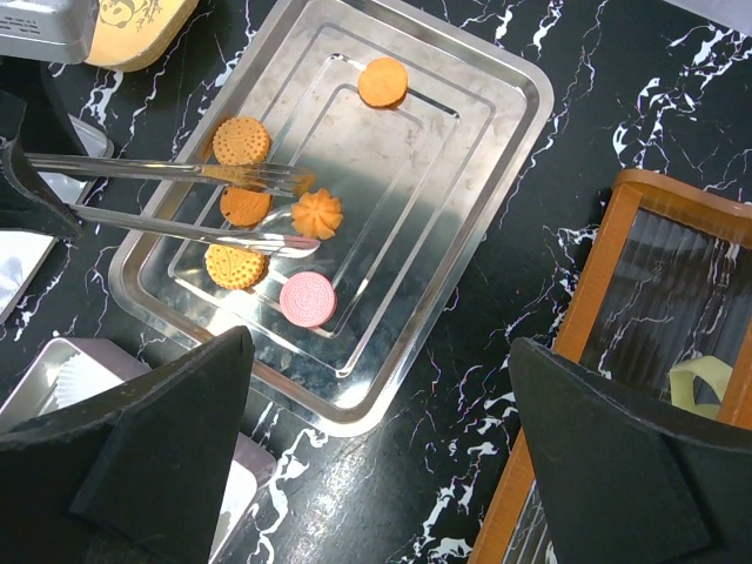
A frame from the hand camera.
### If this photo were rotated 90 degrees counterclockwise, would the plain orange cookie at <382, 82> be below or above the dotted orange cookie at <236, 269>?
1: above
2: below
1

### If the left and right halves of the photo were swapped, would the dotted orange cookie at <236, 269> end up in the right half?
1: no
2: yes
2

